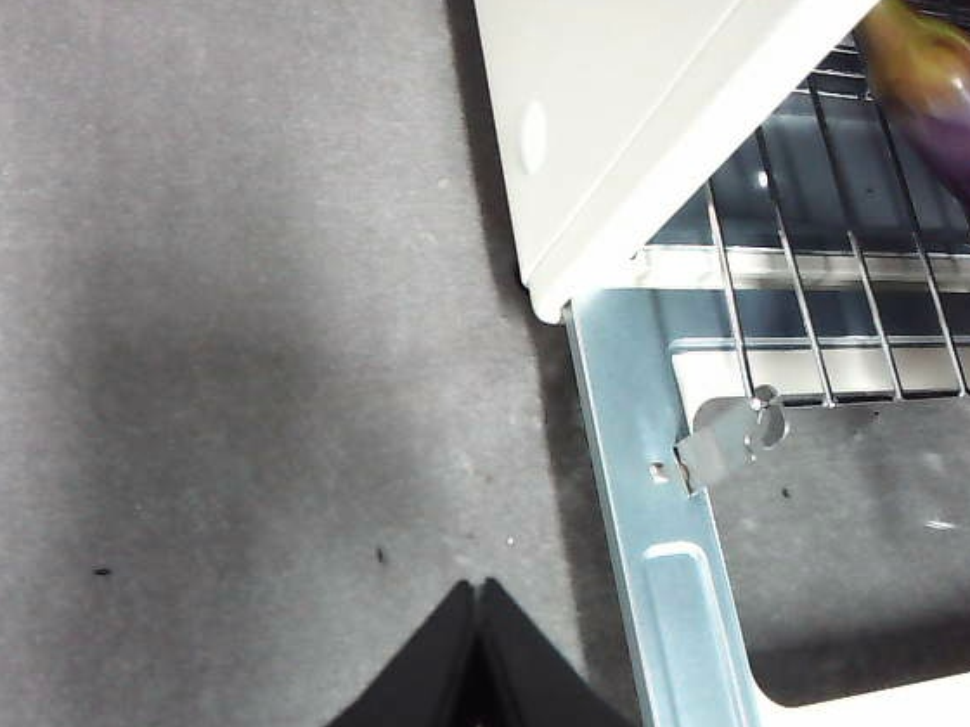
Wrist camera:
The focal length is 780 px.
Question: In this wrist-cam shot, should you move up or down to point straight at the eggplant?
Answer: Up

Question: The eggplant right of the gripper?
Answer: Yes

